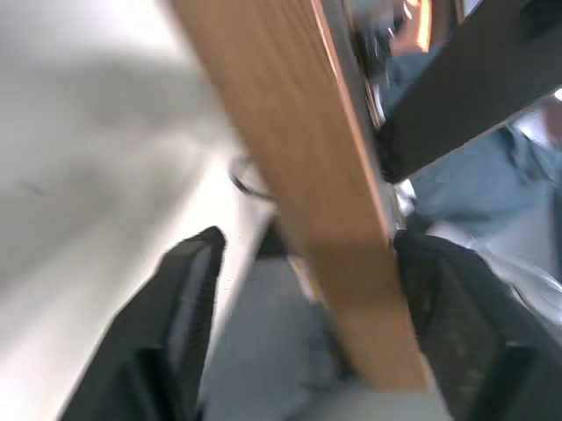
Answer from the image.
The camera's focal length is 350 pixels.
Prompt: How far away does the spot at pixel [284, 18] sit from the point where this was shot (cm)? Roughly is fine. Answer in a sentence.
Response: Looking through the camera, the spot at pixel [284, 18] is about 7 centimeters away.

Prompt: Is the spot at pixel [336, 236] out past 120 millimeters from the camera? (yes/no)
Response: No

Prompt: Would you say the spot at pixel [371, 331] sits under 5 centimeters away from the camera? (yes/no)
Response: No

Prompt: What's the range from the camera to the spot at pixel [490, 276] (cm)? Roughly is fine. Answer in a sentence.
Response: Seen from the camera, the spot at pixel [490, 276] lies at a depth of 7 centimeters.

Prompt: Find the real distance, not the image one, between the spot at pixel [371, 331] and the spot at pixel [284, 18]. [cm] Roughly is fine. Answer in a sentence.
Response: The distance of the spot at pixel [371, 331] from the spot at pixel [284, 18] is about 9 centimeters.

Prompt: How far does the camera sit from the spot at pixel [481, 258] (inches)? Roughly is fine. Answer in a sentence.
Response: The z-distance from the camera to the spot at pixel [481, 258] is 3 inches.

